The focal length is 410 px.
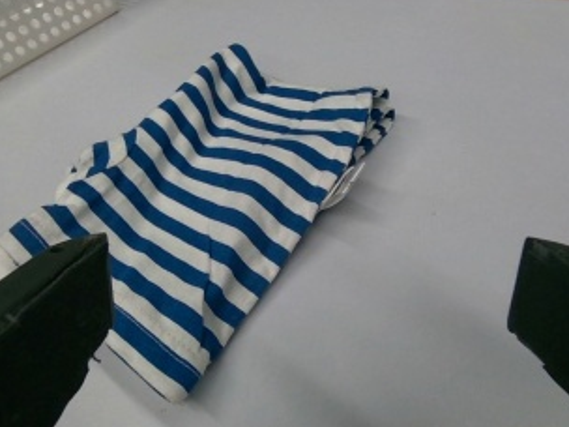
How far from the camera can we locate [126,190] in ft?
0.722

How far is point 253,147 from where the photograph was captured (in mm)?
234

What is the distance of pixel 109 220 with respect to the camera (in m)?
0.209

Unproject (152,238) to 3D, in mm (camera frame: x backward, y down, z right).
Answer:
(-209, 13, -69)

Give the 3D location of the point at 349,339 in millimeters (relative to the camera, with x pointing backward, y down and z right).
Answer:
(-174, 54, 27)

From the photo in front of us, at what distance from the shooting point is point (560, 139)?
0.222 meters

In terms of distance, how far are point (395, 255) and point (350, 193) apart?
46 mm

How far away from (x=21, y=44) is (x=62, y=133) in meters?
0.167

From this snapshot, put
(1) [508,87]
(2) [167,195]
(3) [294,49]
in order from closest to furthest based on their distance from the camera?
(2) [167,195], (1) [508,87], (3) [294,49]

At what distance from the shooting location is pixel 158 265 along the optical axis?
0.194 meters

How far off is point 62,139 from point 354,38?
0.809 feet

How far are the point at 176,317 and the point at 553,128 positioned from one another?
221mm

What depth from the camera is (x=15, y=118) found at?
34.9 centimetres

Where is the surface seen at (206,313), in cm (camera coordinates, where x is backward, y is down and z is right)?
(-17.5, 4.3, -3.4)

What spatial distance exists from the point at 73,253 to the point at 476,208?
0.187m

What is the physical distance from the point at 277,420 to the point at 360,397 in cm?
3.3

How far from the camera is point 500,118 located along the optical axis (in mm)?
241

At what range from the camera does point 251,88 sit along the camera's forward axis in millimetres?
287

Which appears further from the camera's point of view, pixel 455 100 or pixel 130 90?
pixel 130 90

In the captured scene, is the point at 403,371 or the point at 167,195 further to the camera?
the point at 167,195

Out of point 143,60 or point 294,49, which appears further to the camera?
point 143,60

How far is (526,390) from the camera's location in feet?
0.492

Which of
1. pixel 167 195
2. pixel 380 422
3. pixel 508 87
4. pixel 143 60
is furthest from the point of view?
pixel 143 60
